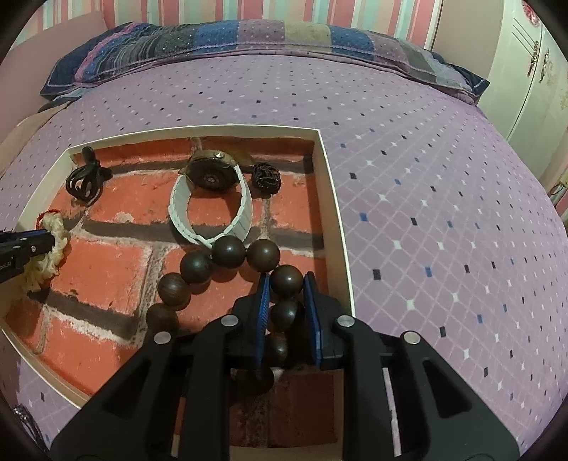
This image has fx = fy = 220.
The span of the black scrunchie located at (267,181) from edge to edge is 1.0 inches.
